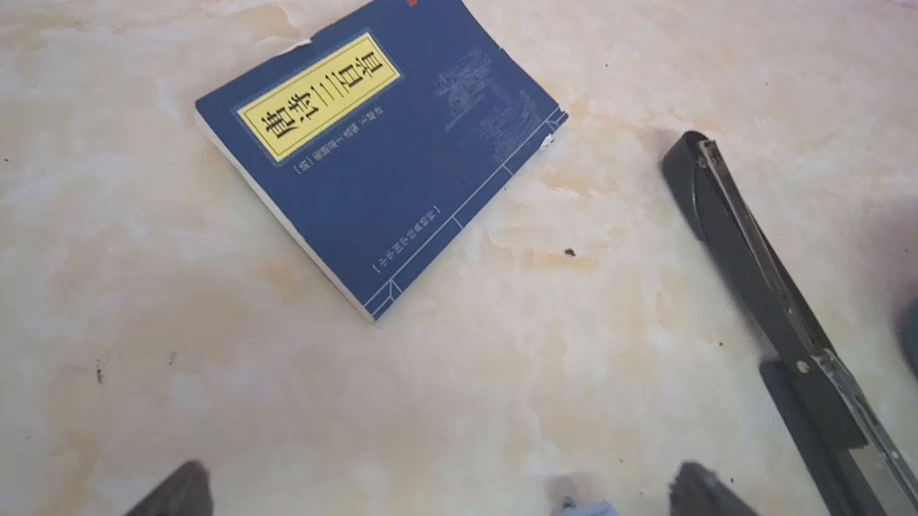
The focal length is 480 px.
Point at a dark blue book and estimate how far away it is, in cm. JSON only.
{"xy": [379, 130], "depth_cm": 26.6}
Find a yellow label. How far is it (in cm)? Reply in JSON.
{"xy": [313, 100], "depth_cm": 25.5}
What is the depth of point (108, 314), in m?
0.208
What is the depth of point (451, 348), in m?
0.241
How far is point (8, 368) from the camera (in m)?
0.191
